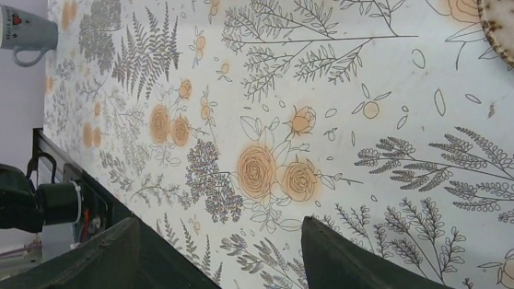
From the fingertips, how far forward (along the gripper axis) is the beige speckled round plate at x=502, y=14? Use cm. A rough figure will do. 6 centimetres
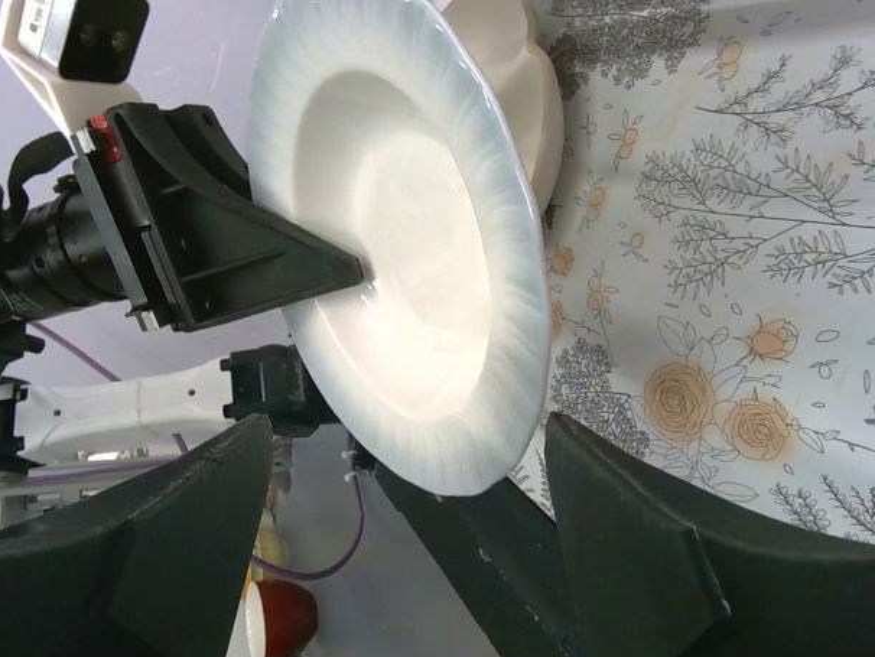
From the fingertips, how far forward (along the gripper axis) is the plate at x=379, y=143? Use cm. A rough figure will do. 12 centimetres
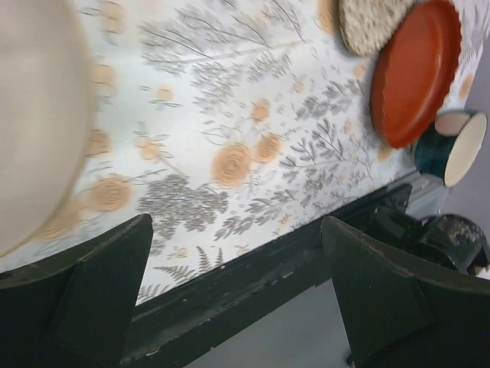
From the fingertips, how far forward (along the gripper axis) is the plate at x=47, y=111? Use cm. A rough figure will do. 6 centimetres
